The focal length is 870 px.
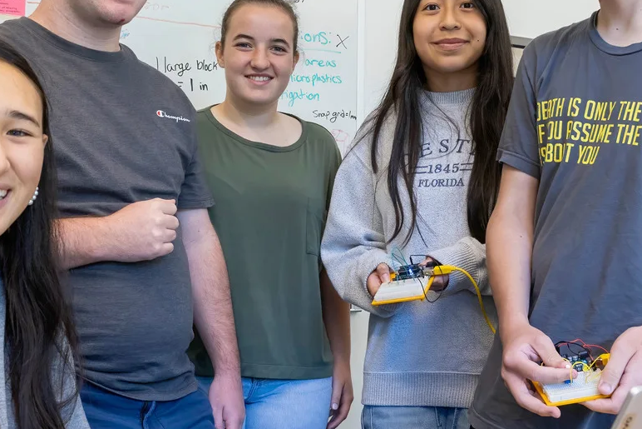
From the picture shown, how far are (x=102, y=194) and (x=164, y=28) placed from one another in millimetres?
1216

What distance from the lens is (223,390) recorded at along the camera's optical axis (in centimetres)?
181

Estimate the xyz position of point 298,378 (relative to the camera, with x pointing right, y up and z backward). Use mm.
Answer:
(-50, -365, -1938)

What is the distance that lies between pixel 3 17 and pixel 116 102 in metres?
0.99

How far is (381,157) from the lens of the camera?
5.96 feet

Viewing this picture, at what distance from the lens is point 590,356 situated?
1.22 m

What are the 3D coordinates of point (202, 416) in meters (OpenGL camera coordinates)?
(-0.21, -0.35, -1.51)

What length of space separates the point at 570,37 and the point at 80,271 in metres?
0.90

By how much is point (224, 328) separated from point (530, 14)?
2.08 m

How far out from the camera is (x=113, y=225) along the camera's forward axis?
138 cm

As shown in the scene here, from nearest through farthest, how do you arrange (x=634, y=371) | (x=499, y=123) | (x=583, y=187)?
1. (x=634, y=371)
2. (x=583, y=187)
3. (x=499, y=123)

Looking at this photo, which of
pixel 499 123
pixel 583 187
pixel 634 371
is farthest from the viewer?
pixel 499 123

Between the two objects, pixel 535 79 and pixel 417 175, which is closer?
pixel 535 79

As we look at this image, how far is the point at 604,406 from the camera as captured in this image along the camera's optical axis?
1.10 metres

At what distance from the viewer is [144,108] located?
1560mm

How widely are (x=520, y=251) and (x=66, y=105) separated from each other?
0.78 meters

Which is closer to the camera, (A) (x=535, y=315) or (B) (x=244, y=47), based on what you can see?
(A) (x=535, y=315)

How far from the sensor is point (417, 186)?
69.0 inches

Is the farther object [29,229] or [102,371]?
[102,371]

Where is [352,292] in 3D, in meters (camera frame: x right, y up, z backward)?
(0.06, -0.15, -1.71)

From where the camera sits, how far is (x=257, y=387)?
6.30 ft

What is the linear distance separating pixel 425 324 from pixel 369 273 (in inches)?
6.0

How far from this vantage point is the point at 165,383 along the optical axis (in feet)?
4.78
